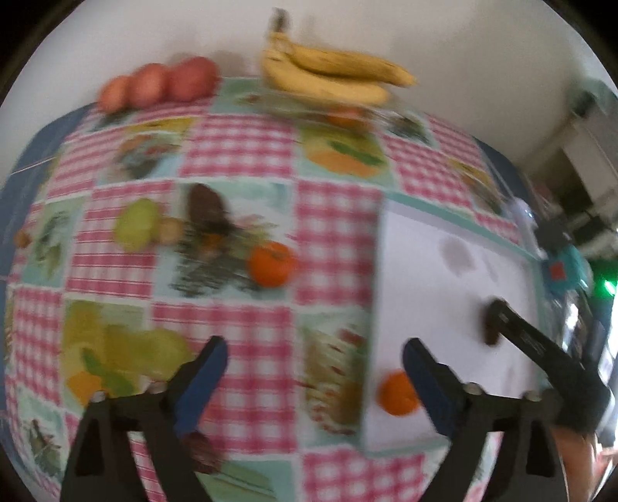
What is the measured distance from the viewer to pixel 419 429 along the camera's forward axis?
0.173 meters

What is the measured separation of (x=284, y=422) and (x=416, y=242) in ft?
0.699

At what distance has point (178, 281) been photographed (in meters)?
0.179

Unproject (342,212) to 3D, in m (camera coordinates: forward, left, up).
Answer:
(0.229, -0.029, 0.058)

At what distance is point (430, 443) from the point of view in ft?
0.536

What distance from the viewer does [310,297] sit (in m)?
0.198

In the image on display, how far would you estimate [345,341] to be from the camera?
191 mm

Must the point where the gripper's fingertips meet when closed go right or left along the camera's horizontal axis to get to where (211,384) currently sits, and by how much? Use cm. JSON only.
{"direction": "left", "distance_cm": 4.3}

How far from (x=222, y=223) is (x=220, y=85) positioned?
0.971 ft

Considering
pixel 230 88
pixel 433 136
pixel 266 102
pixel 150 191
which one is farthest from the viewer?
pixel 433 136

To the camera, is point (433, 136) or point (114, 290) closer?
point (114, 290)

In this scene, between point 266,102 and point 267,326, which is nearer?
point 267,326

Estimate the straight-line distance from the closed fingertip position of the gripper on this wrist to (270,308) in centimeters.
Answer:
6.7

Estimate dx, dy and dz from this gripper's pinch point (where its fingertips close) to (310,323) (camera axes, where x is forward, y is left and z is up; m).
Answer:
(0.060, 0.002, -0.008)

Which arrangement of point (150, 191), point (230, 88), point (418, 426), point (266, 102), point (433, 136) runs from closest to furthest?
point (418, 426) < point (150, 191) < point (266, 102) < point (230, 88) < point (433, 136)

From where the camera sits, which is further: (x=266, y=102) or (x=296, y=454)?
(x=266, y=102)

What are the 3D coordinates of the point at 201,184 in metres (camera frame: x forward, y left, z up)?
(0.189, 0.102, 0.080)

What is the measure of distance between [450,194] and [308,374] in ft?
0.927

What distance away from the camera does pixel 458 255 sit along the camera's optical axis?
0.798 ft

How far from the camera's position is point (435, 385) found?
0.074 metres

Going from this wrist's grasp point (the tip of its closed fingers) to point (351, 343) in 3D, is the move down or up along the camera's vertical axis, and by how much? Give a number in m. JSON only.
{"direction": "down", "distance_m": 0.026}

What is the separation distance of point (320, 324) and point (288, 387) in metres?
0.058

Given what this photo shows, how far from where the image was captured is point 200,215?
0.174 meters

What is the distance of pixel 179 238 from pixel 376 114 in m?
0.254

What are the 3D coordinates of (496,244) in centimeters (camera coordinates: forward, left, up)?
(24.9, -24.9, 3.8)

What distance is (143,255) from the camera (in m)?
0.178

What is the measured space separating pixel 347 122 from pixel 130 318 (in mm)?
332
